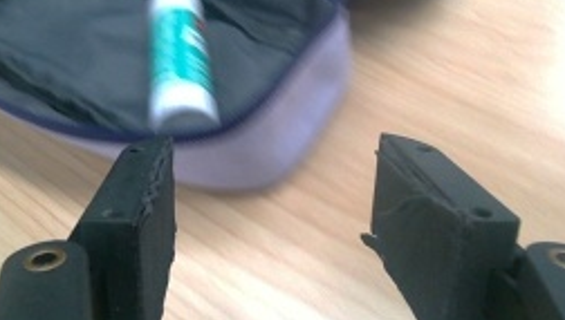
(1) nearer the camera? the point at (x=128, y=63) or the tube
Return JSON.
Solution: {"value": "tube"}
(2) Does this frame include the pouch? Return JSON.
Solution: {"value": true}
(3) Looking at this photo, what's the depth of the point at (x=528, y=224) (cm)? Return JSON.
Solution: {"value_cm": 18.1}
